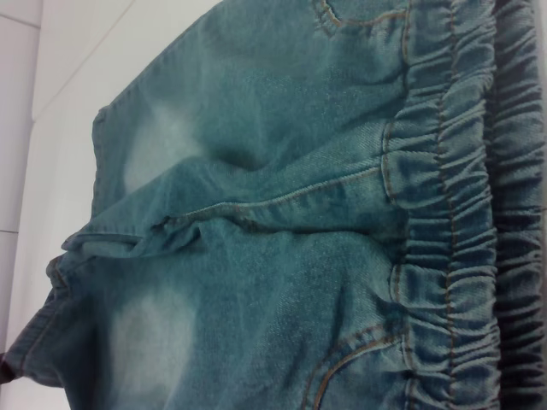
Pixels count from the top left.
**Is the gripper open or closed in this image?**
The state of the gripper cannot be determined, as its jaws are not clearly visible.

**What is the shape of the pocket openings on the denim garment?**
Curved

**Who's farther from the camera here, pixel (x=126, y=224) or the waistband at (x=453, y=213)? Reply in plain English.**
Pixel (x=126, y=224) is more distant.

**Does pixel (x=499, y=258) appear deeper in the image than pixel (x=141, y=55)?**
No

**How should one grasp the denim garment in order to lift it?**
Pinch a fold of the fabric firmly.

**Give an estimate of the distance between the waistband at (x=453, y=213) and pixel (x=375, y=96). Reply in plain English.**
Looks like 2.8 inches.

